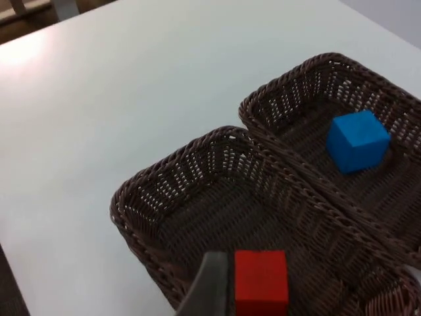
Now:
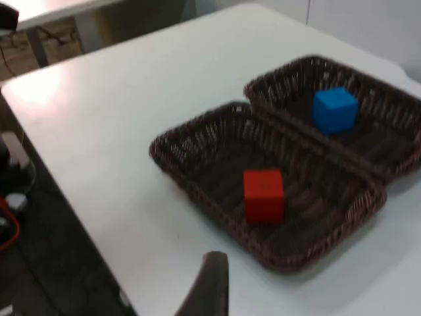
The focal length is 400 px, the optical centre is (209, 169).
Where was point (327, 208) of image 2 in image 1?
[343, 294]
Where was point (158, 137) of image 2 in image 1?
[124, 185]
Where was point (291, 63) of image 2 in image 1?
[302, 66]
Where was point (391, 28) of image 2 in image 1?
out of view
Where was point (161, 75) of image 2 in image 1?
[137, 63]
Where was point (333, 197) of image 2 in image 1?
[351, 280]
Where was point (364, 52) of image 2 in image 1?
[393, 36]
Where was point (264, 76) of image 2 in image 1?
[267, 86]
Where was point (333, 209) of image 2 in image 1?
[350, 296]
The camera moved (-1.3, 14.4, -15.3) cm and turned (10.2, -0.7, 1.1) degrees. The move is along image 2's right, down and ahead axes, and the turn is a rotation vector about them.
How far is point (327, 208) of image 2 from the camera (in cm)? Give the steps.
Same point in image 1: (343, 294)
Lens distortion: small
With the camera's turn undone = (343, 294) rotated by (-10.2, 0.7, -1.1) degrees = (362, 376)
Parallax in y = 376 - 208 = 168 px
Pixels from centre = 376 - 169 = 207 px
Depth = (focal length * move down - pixels from centre * move ahead) / parallax = (400 * 14.4 - 207 * (-15.3)) / 168 = (5760 - (-3167.1)) / 168 = 8927.1 / 168 = 53.1 cm
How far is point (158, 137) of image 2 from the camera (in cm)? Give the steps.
Same point in image 1: (124, 185)
Lens distortion: small
With the camera's turn undone = (124, 185) rotated by (-10.2, 0.7, -1.1) degrees = (128, 259)
Parallax in y = 259 - 137 = 122 px
Pixels from centre = 259 - 169 = 90 px
Depth = (focal length * move down - pixels from centre * move ahead) / parallax = (400 * 14.4 - 90 * (-15.3)) / 122 = (5760 - (-1377)) / 122 = 7137 / 122 = 58.5 cm
